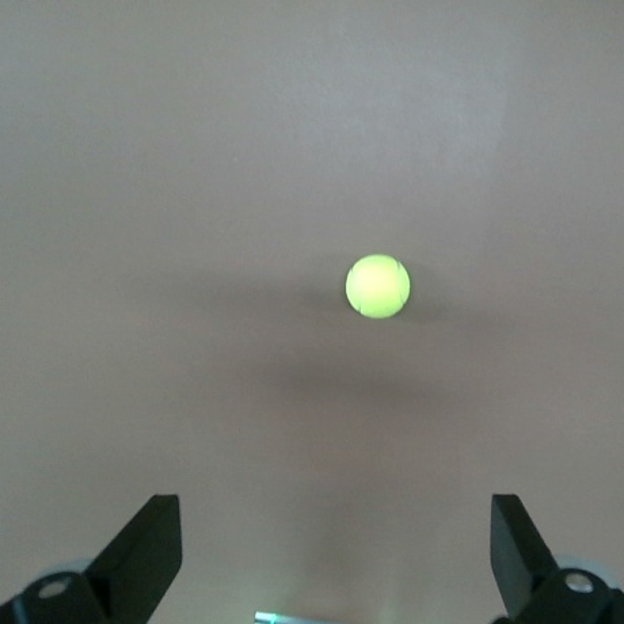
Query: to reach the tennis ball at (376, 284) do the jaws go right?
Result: yes
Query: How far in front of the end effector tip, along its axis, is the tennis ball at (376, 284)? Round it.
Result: 0.35 m
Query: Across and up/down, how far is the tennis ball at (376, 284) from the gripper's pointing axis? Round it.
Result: 0.02 m to the right, then 0.05 m up
